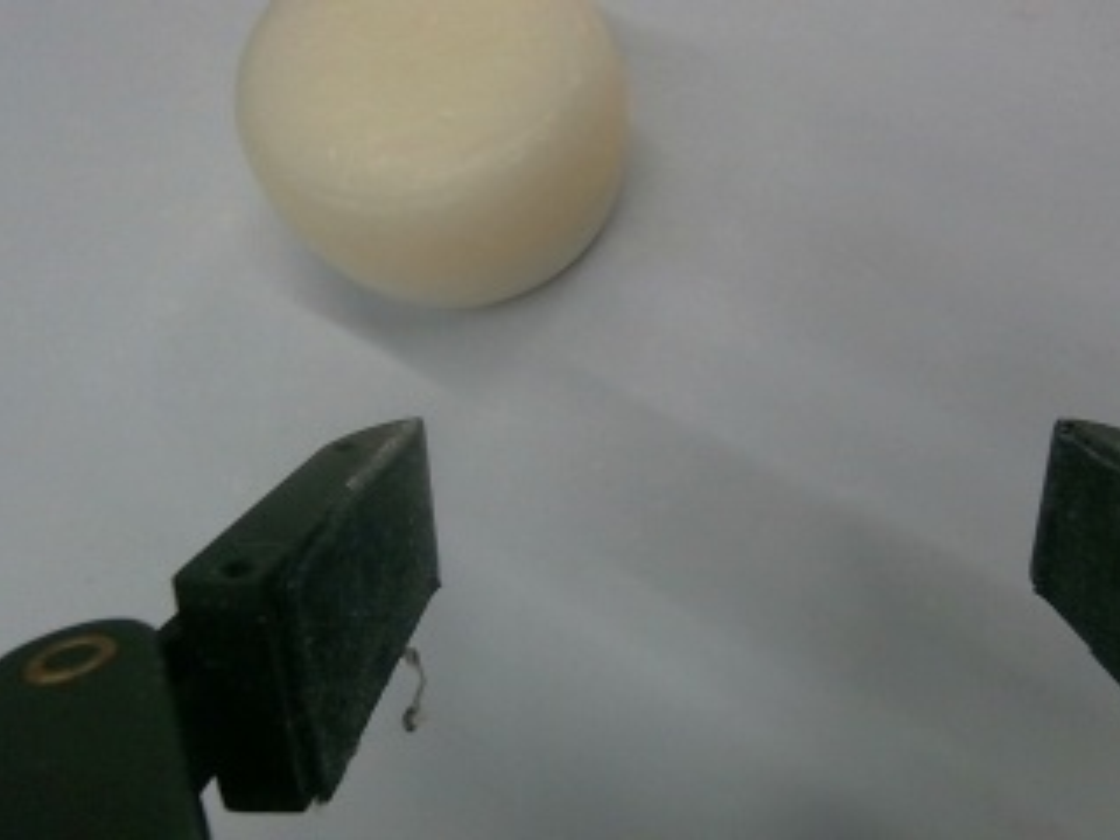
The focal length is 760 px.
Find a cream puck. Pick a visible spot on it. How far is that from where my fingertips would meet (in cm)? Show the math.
Where the fingertips would meet: pixel (734, 463), depth ≈ 11.2 cm
Cream puck: pixel (432, 145), depth ≈ 11.6 cm
Forward = object depth − fingertip depth = 11.6 − 11.2 = 0.4 cm
Right of the fingertips ≈ -4.6 cm
Down from the fingertips ≈ -4.8 cm
Total distance = √(forward² + right² + down²) = √(0.4² + (-4.6)² + (-4.8)²) = 6.7 cm
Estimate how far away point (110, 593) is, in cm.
13.6
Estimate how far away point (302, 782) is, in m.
0.067
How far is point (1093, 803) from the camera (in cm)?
11.5
